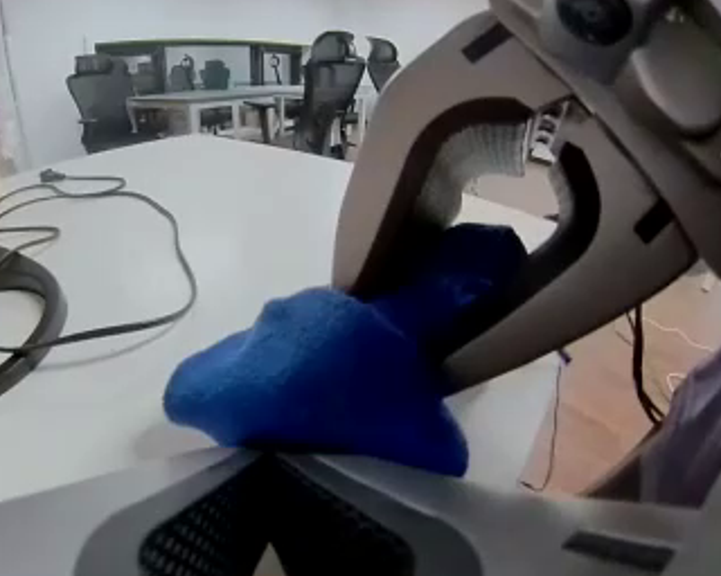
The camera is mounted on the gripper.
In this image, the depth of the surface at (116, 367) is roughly 14.6 centimeters.
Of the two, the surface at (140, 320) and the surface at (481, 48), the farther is the surface at (140, 320).
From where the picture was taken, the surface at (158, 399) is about 13.9 centimeters away.
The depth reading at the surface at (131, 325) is 14.9 centimeters.
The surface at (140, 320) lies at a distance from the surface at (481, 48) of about 21.4 centimeters.
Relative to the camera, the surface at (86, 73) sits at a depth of 185.2 centimeters.
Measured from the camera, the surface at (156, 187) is 37.7 centimeters away.
